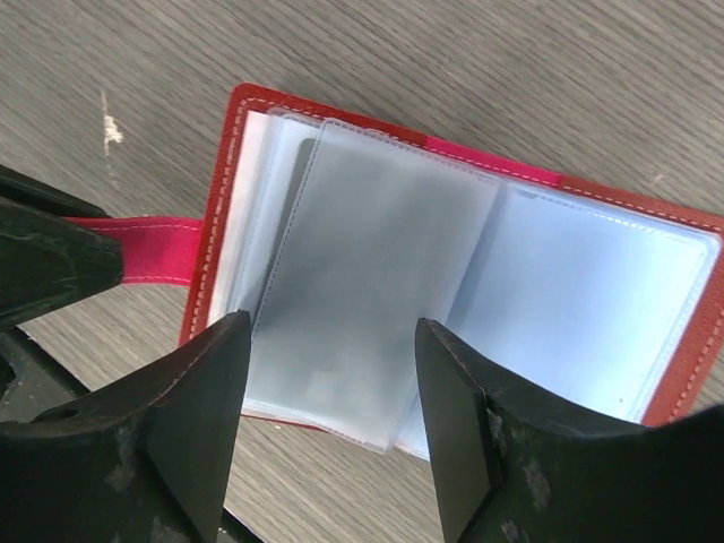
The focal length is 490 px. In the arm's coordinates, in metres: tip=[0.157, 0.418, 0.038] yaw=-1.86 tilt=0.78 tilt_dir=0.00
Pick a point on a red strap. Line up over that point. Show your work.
Red strap: pixel (160, 240)
Going straight down, the gripper lands at: (331, 325)
Error right in the image ≈ -0.042 m
Error up in the image ≈ 0.027 m
Image right, in the arm's axes = (cos(yaw), sin(yaw)) = (cos(-1.86), sin(-1.86)) = (-0.285, -0.958)
Image up, in the arm's axes = (-sin(yaw), cos(yaw)) = (0.958, -0.285)
Move = error right · image right + error up · image up = -0.042 · (-0.285, -0.958) + 0.027 · (0.958, -0.285) = (0.038, 0.033) m
Target = tip + move = (0.157, 0.418) + (0.038, 0.033) = (0.195, 0.451) m
Length of the move = √(0.038² + 0.033²) = 0.050 m
Lined up already (within 0.02 m)? 0.050 ≥ 0.02, so no
